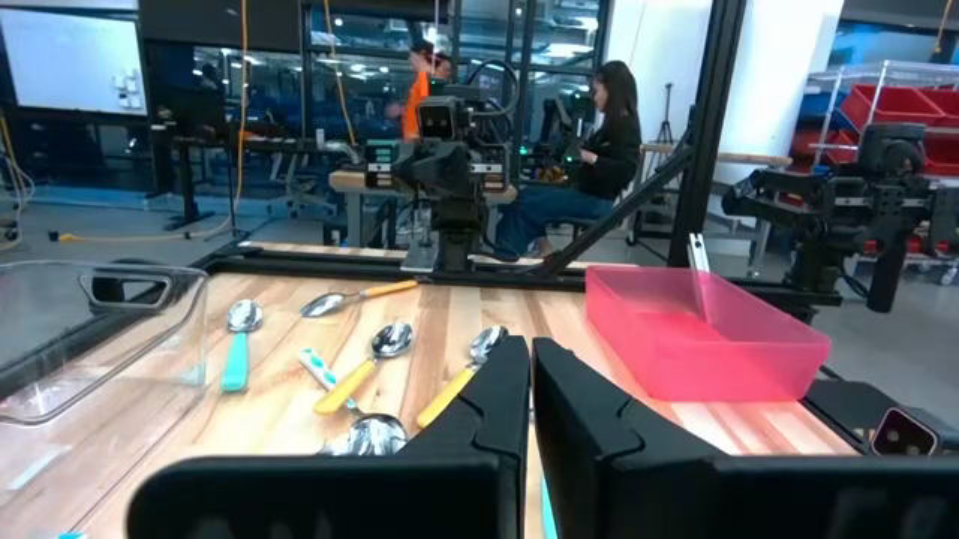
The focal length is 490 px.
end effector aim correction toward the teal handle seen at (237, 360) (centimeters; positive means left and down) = (+25.2, +18.4)
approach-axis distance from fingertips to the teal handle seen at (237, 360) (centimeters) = 31.6
